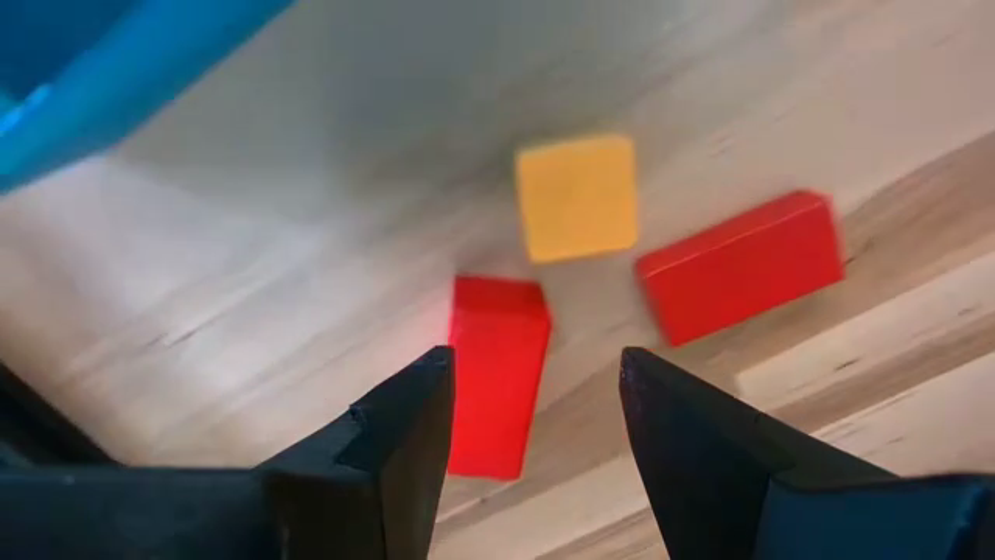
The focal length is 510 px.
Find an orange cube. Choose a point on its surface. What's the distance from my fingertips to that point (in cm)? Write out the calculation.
Where the fingertips would meet: pixel (547, 373), depth: about 11.0 cm
Orange cube: pixel (579, 196), depth: about 13.0 cm
Ahead = object depth - fingertip depth = 13.0 - 11.0 = 2.0 cm
Right of the fingertips: about 1.0 cm
Down from the fingertips: about -4.2 cm
Distance = sqrt(ahead^2 + right^2 + down^2) = sqrt(2.0^2 + 1.0^2 + (-4.2)^2) = 4.8 cm
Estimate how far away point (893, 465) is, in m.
0.211
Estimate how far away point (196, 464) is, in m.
0.198
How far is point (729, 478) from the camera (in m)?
0.068
